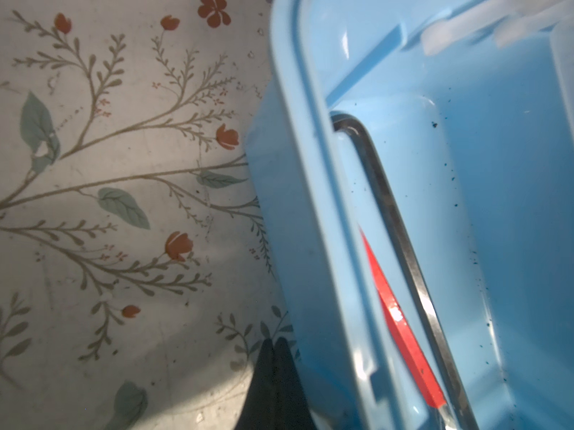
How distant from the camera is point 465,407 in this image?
0.464 ft

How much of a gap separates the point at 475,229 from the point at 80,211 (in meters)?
0.209

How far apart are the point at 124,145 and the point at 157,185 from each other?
0.020m

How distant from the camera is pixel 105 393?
92mm

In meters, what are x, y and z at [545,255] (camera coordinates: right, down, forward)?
(0.135, 0.020, 0.134)

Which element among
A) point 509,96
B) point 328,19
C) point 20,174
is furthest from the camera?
point 509,96

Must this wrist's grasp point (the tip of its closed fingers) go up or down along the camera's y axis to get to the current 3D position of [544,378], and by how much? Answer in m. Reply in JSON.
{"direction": "down", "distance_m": 0.037}

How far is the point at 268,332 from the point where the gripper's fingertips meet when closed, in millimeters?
25

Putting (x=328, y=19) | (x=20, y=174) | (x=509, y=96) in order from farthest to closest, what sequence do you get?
(x=509, y=96), (x=20, y=174), (x=328, y=19)

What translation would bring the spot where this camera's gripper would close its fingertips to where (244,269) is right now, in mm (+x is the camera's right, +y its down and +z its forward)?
(-15, -26, 22)

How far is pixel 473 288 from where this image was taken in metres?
0.156

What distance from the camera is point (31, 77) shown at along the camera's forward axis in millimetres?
90

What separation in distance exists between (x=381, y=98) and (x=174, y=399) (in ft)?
0.549

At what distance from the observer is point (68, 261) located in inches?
3.56

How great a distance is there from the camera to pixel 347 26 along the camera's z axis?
0.068m

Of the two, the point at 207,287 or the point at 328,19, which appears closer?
the point at 328,19

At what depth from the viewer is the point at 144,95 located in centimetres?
10.5

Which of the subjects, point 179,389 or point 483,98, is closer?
point 179,389

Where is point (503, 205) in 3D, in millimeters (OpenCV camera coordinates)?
(121, -5, 143)

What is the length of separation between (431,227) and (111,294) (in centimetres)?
16.5

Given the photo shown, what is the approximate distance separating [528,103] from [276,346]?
15.7 centimetres

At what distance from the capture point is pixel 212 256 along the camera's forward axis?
111 mm

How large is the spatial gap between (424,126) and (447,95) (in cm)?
1.9

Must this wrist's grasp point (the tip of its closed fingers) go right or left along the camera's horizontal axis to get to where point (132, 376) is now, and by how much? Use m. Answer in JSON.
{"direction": "left", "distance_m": 0.057}

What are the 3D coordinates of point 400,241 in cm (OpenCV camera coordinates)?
(6.0, 1.3, 13.2)

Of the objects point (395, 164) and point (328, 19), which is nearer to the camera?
point (328, 19)

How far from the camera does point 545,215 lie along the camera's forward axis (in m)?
0.130
